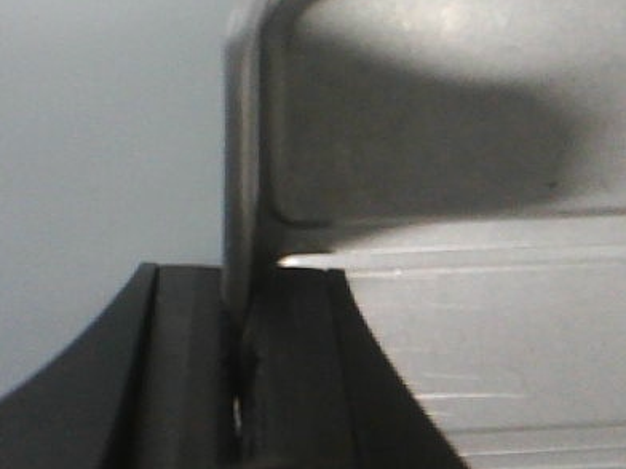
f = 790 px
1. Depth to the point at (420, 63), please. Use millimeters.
I'd say 135 millimeters.
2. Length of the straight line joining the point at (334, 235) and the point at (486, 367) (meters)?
About 0.051 meters, straight-line.
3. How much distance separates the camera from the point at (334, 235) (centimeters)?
14.5 centimeters, roughly.
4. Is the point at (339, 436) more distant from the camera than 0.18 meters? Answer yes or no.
No
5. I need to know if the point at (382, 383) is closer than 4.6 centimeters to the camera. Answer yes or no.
No
